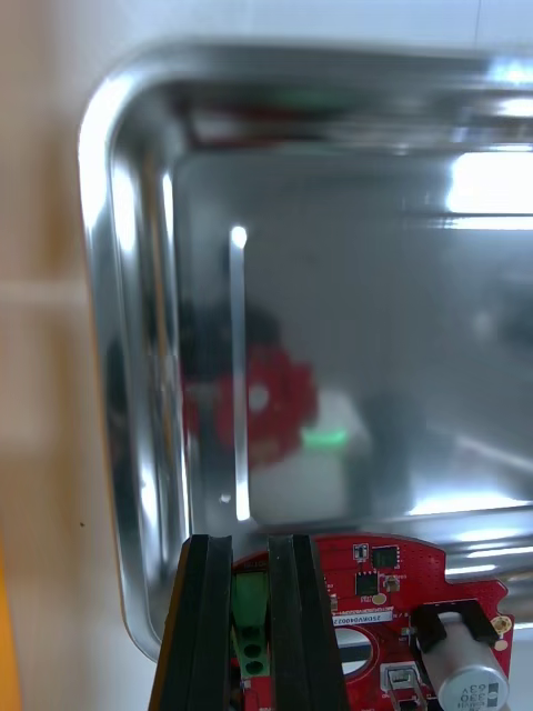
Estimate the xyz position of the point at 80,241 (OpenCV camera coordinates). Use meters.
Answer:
(-0.072, -0.042, 0.177)

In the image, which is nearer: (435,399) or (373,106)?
(373,106)

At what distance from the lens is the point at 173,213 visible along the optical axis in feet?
0.57

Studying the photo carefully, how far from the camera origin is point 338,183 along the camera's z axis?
17.9 centimetres

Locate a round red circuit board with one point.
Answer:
(389, 600)

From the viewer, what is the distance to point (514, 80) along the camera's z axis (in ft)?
0.52

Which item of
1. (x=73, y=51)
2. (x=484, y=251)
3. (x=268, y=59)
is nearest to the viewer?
(x=268, y=59)

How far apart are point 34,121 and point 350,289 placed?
0.14m

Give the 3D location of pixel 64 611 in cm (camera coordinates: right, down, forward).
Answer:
(-9.6, 13.4, 21.7)

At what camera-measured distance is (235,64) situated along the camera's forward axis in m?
0.14

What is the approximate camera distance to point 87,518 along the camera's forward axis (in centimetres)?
20.7

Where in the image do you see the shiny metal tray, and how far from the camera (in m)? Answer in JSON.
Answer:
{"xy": [104, 223], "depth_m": 0.148}

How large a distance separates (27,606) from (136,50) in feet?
0.84

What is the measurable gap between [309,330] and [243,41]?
4.57 inches

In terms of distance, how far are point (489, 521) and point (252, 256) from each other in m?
0.18

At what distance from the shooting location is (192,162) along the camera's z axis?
0.17 m

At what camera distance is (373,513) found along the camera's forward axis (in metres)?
0.22

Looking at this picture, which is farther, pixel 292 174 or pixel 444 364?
pixel 444 364

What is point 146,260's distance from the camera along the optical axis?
173 millimetres
